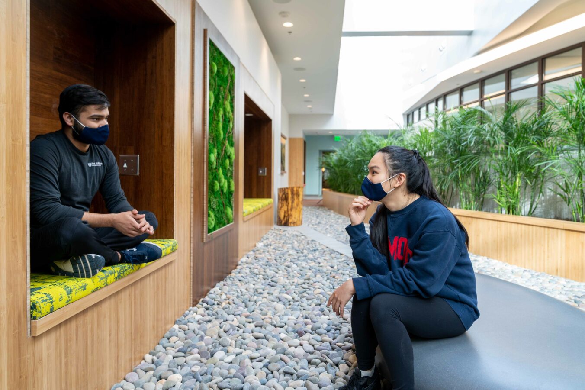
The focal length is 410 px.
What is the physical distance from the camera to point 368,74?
15.9 meters

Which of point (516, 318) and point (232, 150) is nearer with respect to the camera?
point (516, 318)

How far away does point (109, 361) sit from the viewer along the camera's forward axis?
1762 mm

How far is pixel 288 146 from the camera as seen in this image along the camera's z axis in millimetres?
15516

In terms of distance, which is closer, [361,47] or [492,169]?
[492,169]

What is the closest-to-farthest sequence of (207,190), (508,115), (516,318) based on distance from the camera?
(516,318), (207,190), (508,115)

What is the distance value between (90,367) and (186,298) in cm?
121

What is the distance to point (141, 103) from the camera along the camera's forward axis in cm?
255

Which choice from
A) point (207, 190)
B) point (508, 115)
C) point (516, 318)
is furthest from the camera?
point (508, 115)

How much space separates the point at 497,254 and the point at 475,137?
159cm

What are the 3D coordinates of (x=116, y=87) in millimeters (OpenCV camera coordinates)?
(-1120, -686, 2592)

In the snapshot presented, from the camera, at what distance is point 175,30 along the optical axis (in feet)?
8.24

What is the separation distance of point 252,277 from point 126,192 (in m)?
1.64

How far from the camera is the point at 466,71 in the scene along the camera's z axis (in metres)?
9.73

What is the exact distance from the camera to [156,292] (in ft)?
7.52

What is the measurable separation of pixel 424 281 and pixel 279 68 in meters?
7.79

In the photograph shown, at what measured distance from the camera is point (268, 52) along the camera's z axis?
701cm

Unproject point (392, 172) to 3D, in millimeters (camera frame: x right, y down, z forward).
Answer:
(430, -97, 1746)

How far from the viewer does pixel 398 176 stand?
1.74m

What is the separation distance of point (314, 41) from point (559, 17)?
458 centimetres

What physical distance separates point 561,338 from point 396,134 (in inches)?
382

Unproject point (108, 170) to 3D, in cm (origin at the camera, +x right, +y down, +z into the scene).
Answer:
(-97, -13, 214)

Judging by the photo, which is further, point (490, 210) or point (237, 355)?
point (490, 210)
